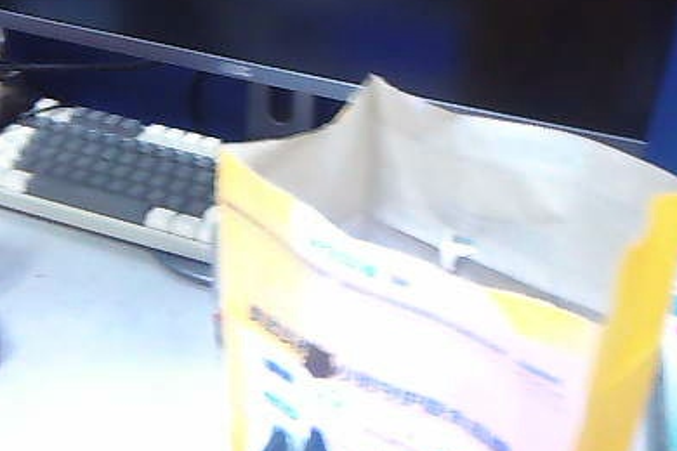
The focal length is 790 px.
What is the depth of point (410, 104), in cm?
34.0
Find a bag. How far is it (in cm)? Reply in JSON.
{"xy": [446, 280], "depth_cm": 23.6}
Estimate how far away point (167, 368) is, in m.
0.565
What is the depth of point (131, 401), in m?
0.536
